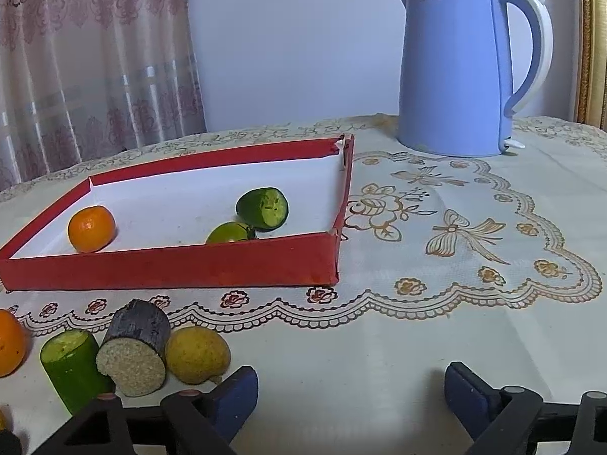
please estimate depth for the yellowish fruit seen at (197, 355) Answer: 152 millimetres
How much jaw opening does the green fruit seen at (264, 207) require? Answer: 39 millimetres
